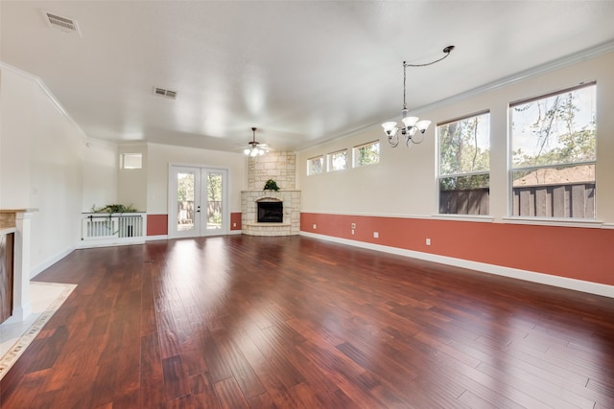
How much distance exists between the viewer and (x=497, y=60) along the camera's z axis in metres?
3.20

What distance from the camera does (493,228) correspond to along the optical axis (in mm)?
3891

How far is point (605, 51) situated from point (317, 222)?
6386 millimetres

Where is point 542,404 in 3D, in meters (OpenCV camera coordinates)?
(1.33, 1.13, 1.39)

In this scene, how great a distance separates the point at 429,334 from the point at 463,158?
3.41 metres

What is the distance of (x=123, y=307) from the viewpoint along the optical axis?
2.64 metres

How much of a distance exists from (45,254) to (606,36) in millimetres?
8438

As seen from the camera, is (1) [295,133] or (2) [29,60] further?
(1) [295,133]

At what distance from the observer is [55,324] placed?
226 cm

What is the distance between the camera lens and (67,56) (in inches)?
118

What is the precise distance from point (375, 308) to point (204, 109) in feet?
14.8

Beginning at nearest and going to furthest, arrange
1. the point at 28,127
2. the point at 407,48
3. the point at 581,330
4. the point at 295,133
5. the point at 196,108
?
the point at 581,330, the point at 407,48, the point at 28,127, the point at 196,108, the point at 295,133

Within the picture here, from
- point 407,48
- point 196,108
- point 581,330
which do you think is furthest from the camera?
point 196,108

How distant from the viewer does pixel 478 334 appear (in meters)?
2.12

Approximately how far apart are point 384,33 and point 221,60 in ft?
6.45

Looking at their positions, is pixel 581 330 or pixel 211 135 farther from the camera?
pixel 211 135

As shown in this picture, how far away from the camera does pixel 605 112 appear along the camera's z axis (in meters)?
2.99

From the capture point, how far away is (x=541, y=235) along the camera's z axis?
343cm

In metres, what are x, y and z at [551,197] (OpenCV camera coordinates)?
(3.40, -0.09, 3.41)

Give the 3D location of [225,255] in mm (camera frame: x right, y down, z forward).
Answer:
(-1736, 1089, 5254)

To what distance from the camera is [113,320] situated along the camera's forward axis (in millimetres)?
2357

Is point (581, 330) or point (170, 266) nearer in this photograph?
point (581, 330)

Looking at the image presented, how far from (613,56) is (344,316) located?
4376 millimetres
